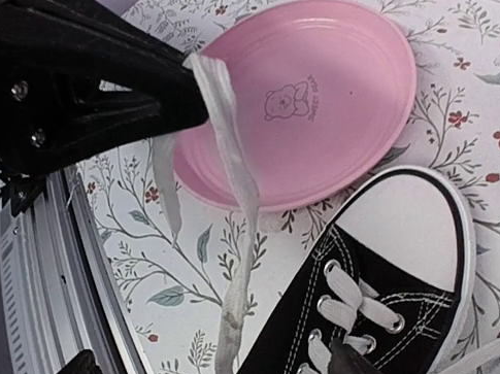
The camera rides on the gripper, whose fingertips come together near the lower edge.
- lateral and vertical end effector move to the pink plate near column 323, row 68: 87mm to the right, 63mm up.
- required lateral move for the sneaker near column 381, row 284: Right.
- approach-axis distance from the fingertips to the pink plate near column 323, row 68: 206mm.
